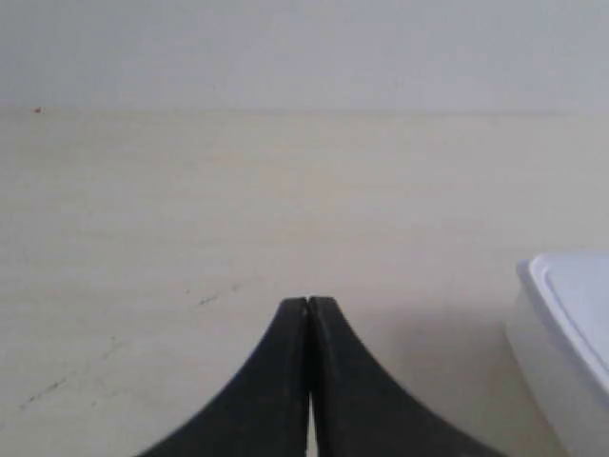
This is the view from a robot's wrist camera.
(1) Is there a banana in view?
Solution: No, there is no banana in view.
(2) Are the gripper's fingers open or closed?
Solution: closed together
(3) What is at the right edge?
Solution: a white tray or box-like object
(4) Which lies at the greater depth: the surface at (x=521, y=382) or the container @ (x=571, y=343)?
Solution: surface at (x=521, y=382)
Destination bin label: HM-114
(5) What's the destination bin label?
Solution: HM-114
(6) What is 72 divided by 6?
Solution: 72 divided by 6 is 12.
